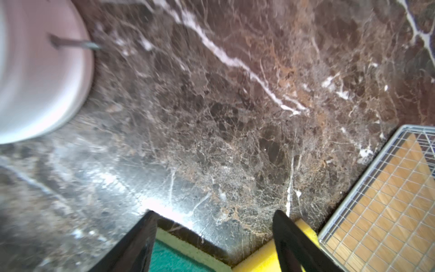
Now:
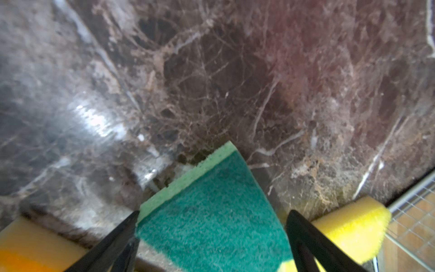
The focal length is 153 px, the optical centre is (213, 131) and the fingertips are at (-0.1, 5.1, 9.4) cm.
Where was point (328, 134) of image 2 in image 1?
[233, 188]
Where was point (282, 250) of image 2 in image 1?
out of view
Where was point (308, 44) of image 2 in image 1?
[187, 145]
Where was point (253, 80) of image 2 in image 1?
[157, 177]
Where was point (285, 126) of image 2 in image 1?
[193, 194]
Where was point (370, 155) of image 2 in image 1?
[282, 189]
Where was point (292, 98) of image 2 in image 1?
[191, 177]
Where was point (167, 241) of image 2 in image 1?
out of view
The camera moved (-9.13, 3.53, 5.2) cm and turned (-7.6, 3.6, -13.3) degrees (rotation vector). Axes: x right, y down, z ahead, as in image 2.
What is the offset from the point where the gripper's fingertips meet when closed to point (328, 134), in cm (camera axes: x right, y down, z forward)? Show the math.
Same point in image 1: (233, 188)
Lens distortion: small
With the camera's turn undone = (233, 188) rotated by (7.6, -3.6, 13.3) degrees = (212, 168)
Parallax in x = 212 - 328 = -116 px
Pixels from centre = 212 - 213 = -1 px
Depth = (focal length * move right - pixels from centre * move ahead) / parallax = (153 * (-9.13) - (-1) * 5.2) / (-116) = (-1396.89 - (-5.2)) / (-116) = -1391.69 / (-116) = 12.0 cm
Right of the camera = (x - centre x) * depth / focal length = (328 - 213) * 12.0 / 153 = 9.0 cm
Down from the camera = (y - centre y) * depth / focal length = (134 - 131) * 12.0 / 153 = 0.2 cm
From the fingertips = (right, down, depth) - fingertips = (9.0, 0.2, 12.0) - (-0.1, 5.1, 9.4) = (9.1, -4.9, 2.6) cm
Between the fingers? no
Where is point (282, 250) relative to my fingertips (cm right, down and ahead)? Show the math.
Same point in image 1: out of view, so can't triangulate
Depth ≈ 11.8 cm
Right of the camera ≈ 5.4 cm
Down from the camera ≈ 8.6 cm
From the fingertips = (right, down, depth) - fingertips = (5.4, 8.6, 11.8) - (-0.1, 5.1, 9.4) = (5.5, 3.5, 2.4) cm
Between the fingers? no
